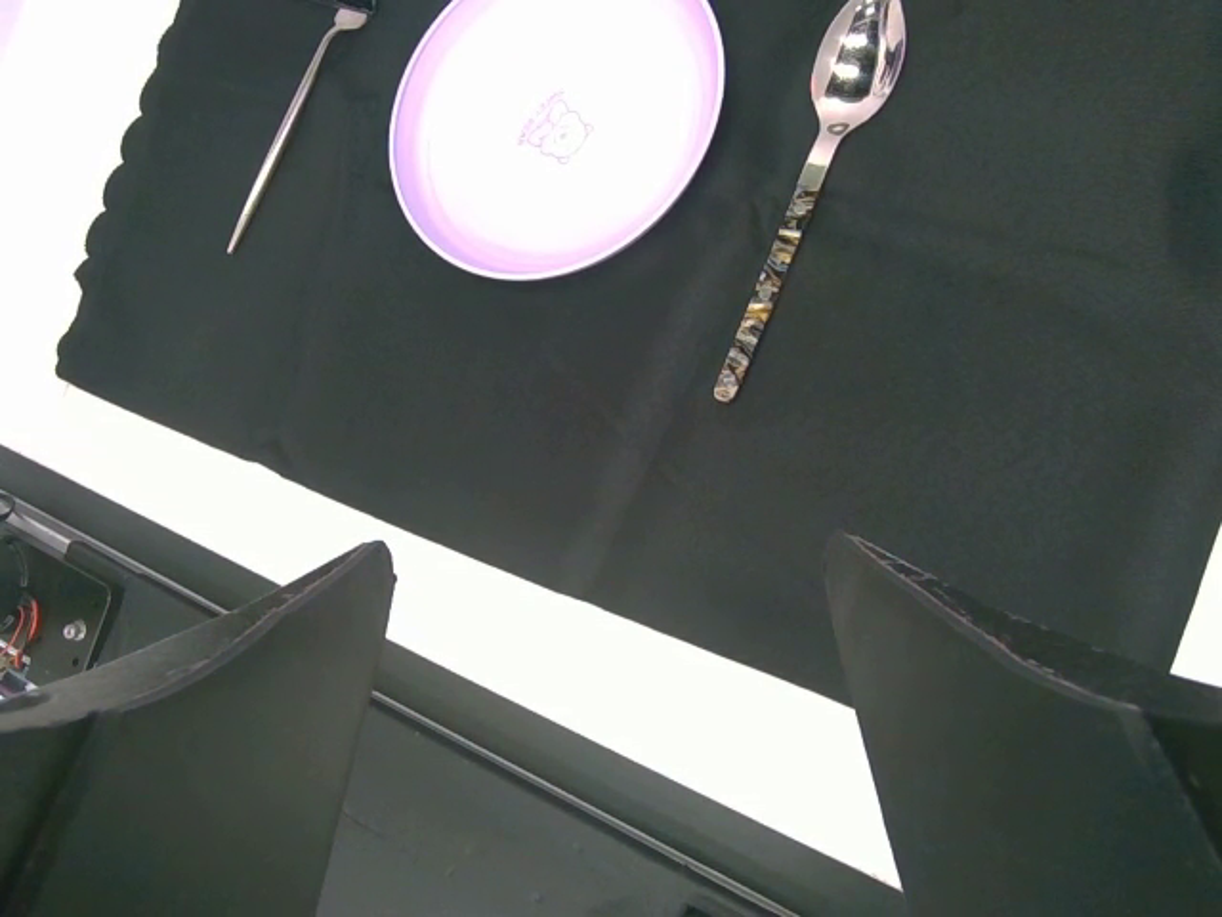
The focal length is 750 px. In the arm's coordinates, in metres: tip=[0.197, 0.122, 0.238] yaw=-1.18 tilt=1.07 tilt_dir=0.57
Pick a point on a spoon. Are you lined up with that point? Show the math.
Spoon: at (860, 62)
Going straight down, the gripper lands at: (759, 574)
Offset right in the image ≈ 0.060 m
Offset up in the image ≈ 0.247 m
Image right, in the arm's axes = (cos(yaw), sin(yaw)) = (cos(-1.18), sin(-1.18)) = (0.381, -0.925)
Image up, in the arm's axes = (-sin(yaw), cos(yaw)) = (0.925, 0.381)
Move = offset right × image right + offset up × image up = 0.060 × (0.381, -0.925) + 0.247 × (0.925, 0.381) = (0.251, 0.039) m
Target = tip + move = (0.197, 0.122) + (0.251, 0.039) = (0.448, 0.161) m
Length of the move = √(0.251² + 0.039²) = 0.254 m
Lined up (within 0.02 m)? 0.254 ≥ 0.02, so no
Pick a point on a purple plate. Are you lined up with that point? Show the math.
Purple plate: at (554, 123)
Going straight down, the gripper lands at: (759, 574)
Offset right in the image ≈ -0.107 m
Offset up in the image ≈ 0.258 m
Image right, in the arm's axes = (cos(yaw), sin(yaw)) = (cos(-1.18), sin(-1.18)) = (0.381, -0.925)
Image up, in the arm's axes = (-sin(yaw), cos(yaw)) = (0.925, 0.381)
Move = offset right × image right + offset up × image up = -0.107 × (0.381, -0.925) + 0.258 × (0.925, 0.381) = (0.198, 0.197) m
Target = tip + move = (0.197, 0.122) + (0.198, 0.197) = (0.395, 0.319) m
Length of the move = √(0.198² + 0.197²) = 0.279 m
Lined up (within 0.02 m)? 0.279 ≥ 0.02, so no
